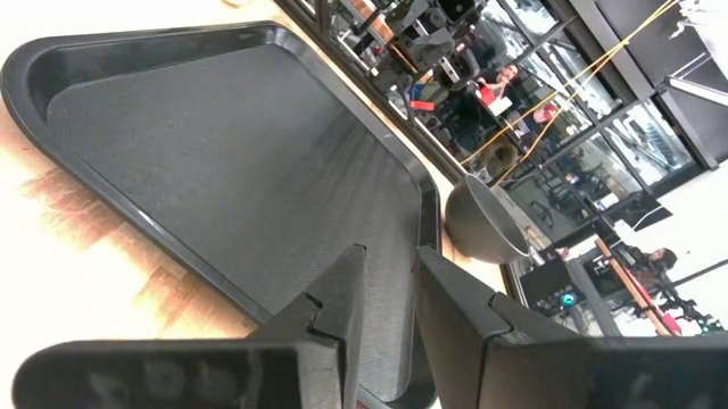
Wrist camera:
how far to the black bowl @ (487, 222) from the fingertips Answer: Roughly 419 mm
